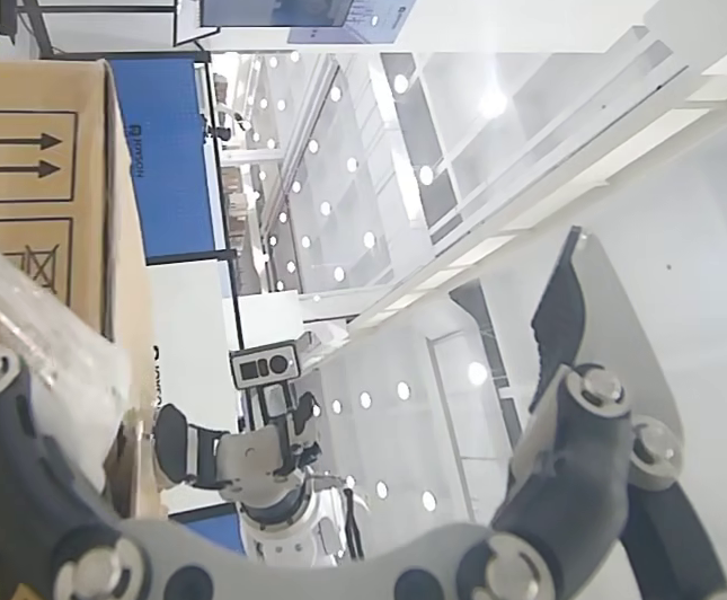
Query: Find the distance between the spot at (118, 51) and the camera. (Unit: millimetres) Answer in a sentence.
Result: In camera coordinates, the spot at (118, 51) has a depth of 3374 mm.
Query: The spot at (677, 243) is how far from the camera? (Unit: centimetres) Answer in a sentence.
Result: From where the picture was taken, the spot at (677, 243) is about 490.1 cm away.
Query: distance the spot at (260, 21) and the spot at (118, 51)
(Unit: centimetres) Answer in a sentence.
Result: The actual distance between the spot at (260, 21) and the spot at (118, 51) is close to 131.1 cm.
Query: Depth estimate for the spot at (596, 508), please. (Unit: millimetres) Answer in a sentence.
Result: Measured from the camera, the spot at (596, 508) is 73 mm away.
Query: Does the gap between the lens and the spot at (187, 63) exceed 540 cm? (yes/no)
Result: No
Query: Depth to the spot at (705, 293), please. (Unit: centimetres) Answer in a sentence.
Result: The spot at (705, 293) lies at roughly 474.2 cm from the camera.
